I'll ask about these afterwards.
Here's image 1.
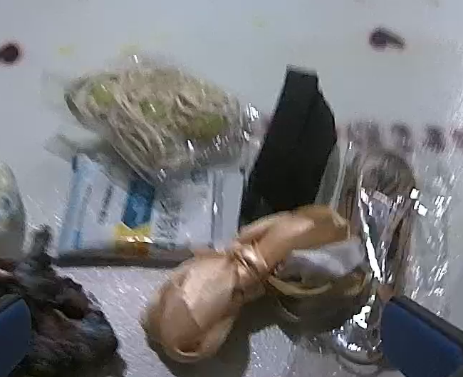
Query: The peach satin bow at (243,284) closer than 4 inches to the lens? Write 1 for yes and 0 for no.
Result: 0
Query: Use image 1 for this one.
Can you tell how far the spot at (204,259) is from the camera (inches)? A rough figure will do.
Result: 9 inches.
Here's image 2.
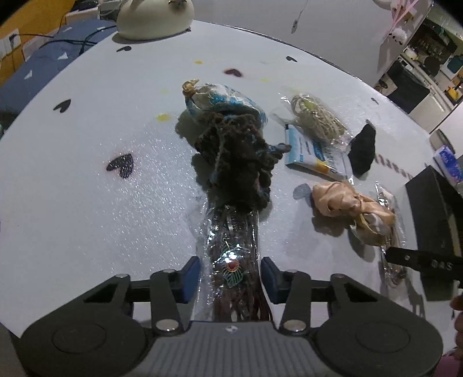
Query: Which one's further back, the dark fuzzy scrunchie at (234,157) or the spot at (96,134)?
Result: The spot at (96,134).
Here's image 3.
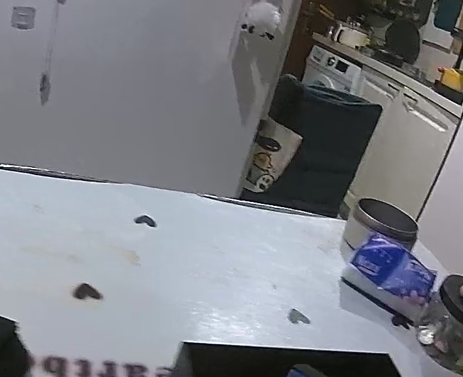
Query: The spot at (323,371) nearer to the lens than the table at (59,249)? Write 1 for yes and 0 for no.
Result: 1
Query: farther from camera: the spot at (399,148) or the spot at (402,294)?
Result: The spot at (399,148).
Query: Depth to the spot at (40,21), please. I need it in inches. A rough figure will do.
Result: 43 inches.
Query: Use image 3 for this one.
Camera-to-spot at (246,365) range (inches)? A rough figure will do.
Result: 14 inches.
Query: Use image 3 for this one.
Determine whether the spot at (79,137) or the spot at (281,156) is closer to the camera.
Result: The spot at (79,137).
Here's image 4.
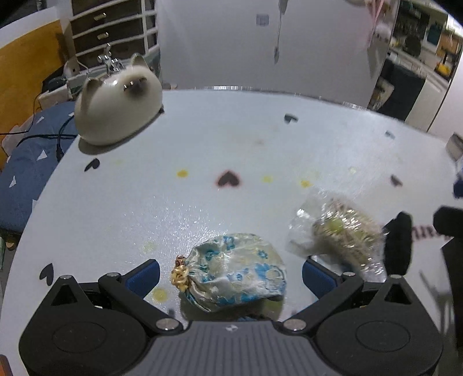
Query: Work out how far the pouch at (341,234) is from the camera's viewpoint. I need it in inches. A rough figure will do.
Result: 7 inches.
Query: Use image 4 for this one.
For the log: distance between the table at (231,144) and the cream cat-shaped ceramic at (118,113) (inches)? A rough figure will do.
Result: 7 inches.
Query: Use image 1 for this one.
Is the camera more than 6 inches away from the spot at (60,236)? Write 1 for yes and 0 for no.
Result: 1
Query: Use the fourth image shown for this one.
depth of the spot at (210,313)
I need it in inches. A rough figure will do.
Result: 7 inches.
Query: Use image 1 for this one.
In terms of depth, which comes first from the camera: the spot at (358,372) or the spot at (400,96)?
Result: The spot at (358,372).
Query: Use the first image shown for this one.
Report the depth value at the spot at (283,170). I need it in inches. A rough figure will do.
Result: 10 inches.
